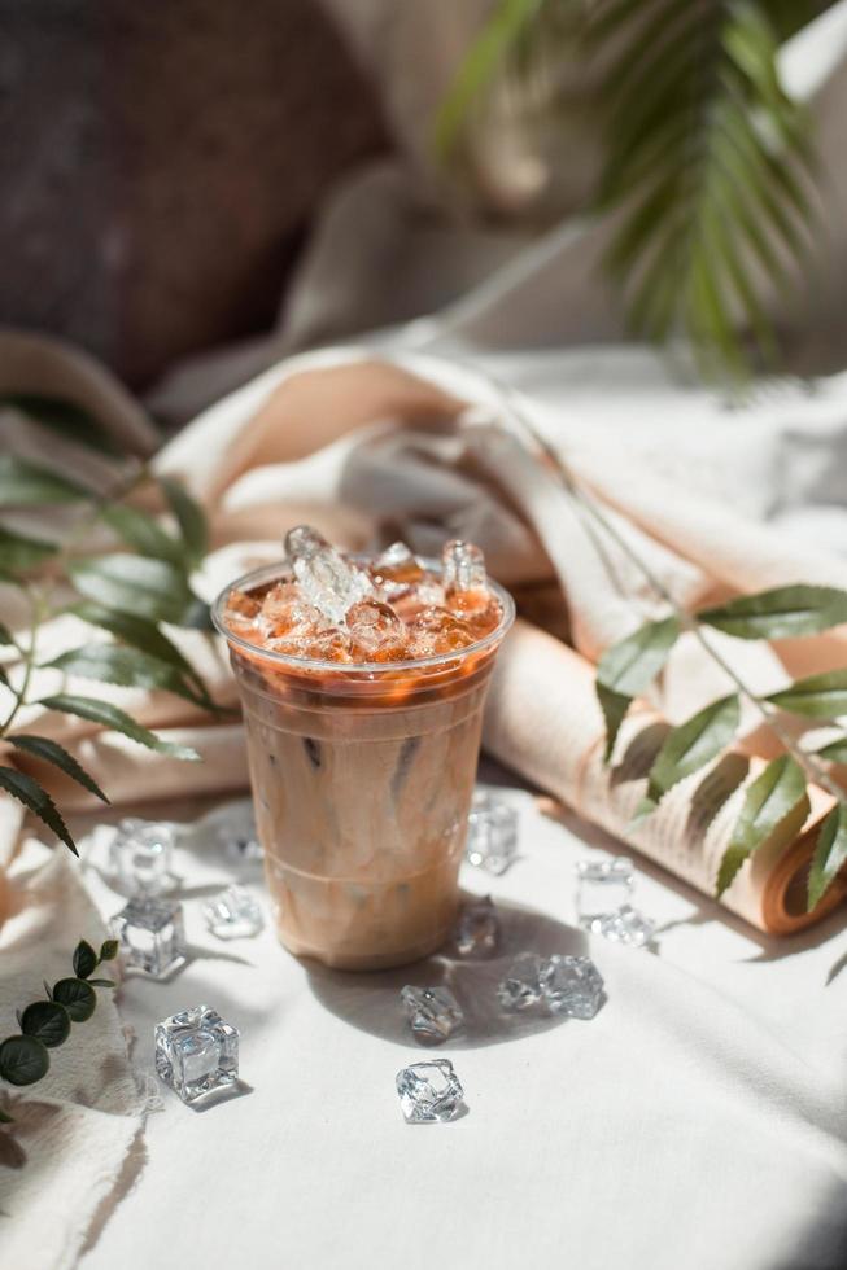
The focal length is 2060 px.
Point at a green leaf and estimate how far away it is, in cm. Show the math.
Location: (117, 723)
Opposite edges: (42, 697), (199, 758)
Apparent span = sqrt((199 - 42)^2 + (758 - 697)^2) = 168 px
Real span: about 5.5 cm
Distance from the camera = focal length * real span / apparent span = 2060 * 5.5 / 168 = 67.4 cm
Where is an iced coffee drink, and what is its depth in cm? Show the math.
Location: (362, 736)
Opposite edges: (362, 966), (366, 561)
Apparent span = sqrt((366 - 362)^2 + (966 - 561)^2) = 405 px
Real span: about 12.7 cm
Distance from the camera = focal length * real span / apparent span = 2060 * 12.7 / 405 = 64.6 cm
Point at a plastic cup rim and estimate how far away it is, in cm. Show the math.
Location: (354, 666)
Opposite edges: (212, 620), (502, 635)
Apparent span = sqrt((502 - 212)^2 + (635 - 620)^2) = 290 px
Real span: about 9.0 cm
Distance from the camera = focal length * real span / apparent span = 2060 * 9.0 / 290 = 63.9 cm
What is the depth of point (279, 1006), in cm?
65.4
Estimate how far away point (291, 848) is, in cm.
65.4
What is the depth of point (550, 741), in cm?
73.3
